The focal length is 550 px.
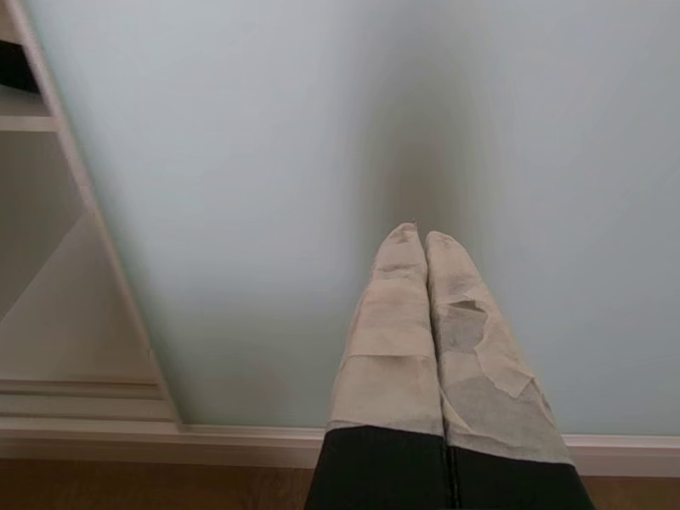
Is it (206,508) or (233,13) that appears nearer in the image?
(233,13)

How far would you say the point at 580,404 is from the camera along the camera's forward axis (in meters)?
0.737

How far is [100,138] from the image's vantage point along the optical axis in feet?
1.717

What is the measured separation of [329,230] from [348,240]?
0.89 inches

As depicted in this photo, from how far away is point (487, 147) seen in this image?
49.6cm

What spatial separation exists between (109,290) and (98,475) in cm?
32.6

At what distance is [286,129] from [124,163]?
162 millimetres

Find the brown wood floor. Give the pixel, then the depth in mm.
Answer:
[79, 505], 818 mm

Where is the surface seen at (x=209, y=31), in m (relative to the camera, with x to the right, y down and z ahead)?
(-0.104, -0.178, 0.453)

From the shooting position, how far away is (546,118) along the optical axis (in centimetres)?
47.6

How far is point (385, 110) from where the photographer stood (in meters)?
0.482

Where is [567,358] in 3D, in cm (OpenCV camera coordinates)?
(28.6, 13.0, 67.8)

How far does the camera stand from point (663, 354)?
0.666 meters

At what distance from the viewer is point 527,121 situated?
18.86 inches

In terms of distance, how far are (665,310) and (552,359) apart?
0.143m

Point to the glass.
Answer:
(418, 95)

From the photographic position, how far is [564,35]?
17.03 inches

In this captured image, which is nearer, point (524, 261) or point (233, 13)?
point (233, 13)

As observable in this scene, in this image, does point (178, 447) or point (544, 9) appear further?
point (178, 447)
